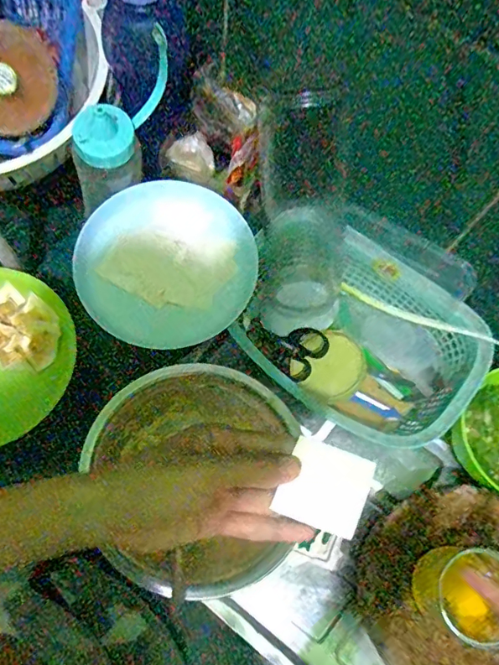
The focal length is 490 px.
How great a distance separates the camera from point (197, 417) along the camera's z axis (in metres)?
0.466

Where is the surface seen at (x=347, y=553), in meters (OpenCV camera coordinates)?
(0.105, 0.236, 0.513)

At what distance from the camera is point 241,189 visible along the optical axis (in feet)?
1.760

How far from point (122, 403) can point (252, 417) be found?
127mm

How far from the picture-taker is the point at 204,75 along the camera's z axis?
51.0 cm

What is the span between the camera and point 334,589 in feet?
1.678

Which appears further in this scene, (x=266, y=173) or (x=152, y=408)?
(x=266, y=173)

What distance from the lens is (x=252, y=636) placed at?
0.475m

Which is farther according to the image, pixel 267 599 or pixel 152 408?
pixel 267 599

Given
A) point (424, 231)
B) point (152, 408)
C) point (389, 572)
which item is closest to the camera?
point (152, 408)

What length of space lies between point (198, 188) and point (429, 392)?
1.101ft

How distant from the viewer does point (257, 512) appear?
288mm

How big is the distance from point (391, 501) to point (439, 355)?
0.576ft

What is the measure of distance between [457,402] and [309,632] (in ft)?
0.959

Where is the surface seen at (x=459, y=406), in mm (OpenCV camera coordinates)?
(214, 79, 524)

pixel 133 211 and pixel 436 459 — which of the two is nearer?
pixel 133 211

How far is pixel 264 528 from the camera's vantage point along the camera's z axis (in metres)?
0.289

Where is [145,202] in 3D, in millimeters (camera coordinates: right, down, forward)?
(-108, -131, 516)

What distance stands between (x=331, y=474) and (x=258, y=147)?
0.355 meters

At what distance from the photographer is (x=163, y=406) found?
46.0 centimetres

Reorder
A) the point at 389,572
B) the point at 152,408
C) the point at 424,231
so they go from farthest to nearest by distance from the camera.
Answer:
the point at 424,231 > the point at 389,572 > the point at 152,408

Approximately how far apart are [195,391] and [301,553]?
0.702ft

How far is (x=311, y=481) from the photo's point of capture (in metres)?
0.294
